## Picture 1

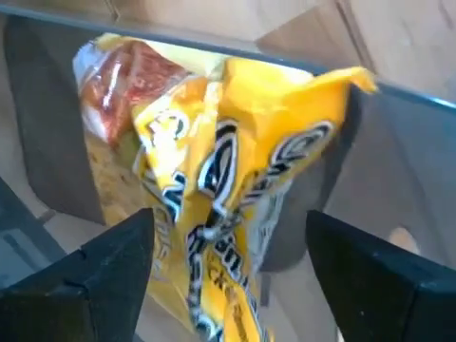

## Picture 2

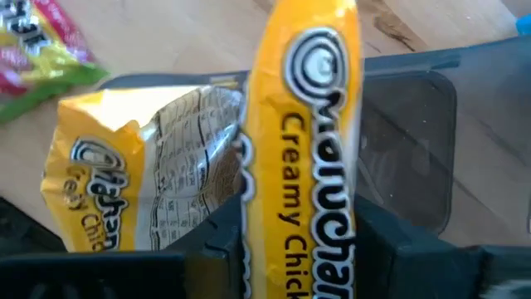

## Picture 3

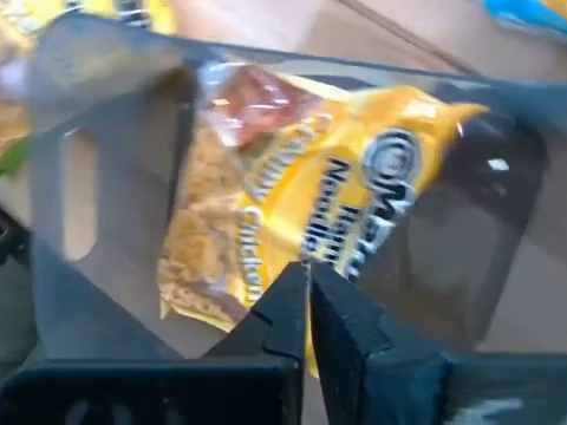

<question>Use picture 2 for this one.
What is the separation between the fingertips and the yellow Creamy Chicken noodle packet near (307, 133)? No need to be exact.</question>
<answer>About 52 mm</answer>
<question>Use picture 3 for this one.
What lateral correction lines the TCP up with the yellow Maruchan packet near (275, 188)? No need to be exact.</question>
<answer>Left by 9 mm</answer>
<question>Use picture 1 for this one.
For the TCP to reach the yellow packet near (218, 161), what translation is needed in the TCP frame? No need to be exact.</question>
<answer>Left by 6 mm, then up by 24 mm, then back by 2 mm</answer>
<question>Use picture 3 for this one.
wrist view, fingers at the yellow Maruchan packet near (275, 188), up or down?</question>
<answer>Up</answer>
